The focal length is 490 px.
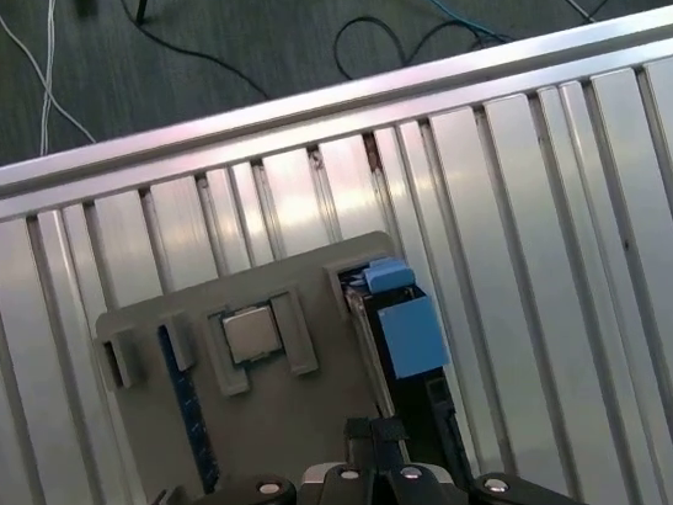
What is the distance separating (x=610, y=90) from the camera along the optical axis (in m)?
0.343

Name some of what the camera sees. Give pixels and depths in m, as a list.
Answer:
- small square chip [251, 334]: 0.317 m
- blue strip [188, 414]: 0.305 m

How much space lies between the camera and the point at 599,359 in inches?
13.35

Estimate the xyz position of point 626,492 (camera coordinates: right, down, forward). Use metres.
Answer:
(0.203, 0.167, 0.336)

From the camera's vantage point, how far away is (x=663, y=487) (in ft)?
1.100

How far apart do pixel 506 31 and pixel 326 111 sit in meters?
1.052

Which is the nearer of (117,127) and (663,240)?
(663,240)

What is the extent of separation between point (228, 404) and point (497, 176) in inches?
9.56

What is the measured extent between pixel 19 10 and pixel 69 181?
3.819ft

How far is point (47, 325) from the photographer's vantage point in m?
0.333

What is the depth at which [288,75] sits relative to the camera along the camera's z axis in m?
1.188

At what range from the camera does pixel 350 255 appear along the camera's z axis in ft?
1.065

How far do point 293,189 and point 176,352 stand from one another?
0.132 metres

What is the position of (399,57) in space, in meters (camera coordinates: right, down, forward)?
(0.154, -0.478, 1.192)

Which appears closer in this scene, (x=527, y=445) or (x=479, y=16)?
(x=527, y=445)

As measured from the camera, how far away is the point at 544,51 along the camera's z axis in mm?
340

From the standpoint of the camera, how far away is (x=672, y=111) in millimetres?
343
